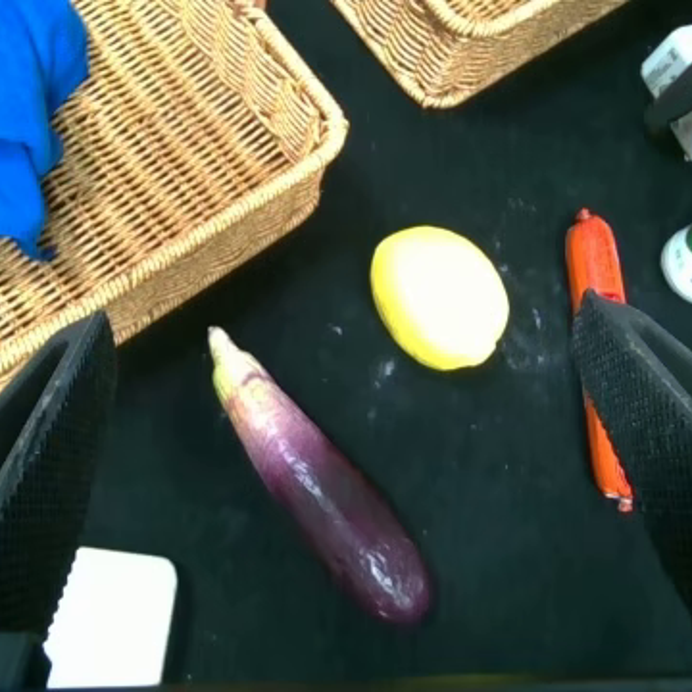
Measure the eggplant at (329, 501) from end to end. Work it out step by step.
Physical span ≈ 16.2 cm
Edge pixels: (212, 355), (422, 617)
Span in pixels = √((422 − 212)² + (617 − 355)²) = 336 px
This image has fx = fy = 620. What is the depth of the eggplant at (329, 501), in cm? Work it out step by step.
Depth = focal length × physical span / span in pixels = 620 × 16.2 / 336 = 29.9 cm
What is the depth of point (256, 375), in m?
0.312
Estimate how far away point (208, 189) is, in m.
0.360
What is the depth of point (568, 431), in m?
0.357
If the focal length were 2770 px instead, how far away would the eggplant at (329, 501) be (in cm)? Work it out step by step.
Depth = focal length × physical span / span in pixels = 2770 × 16.2 / 336 = 133.6 cm
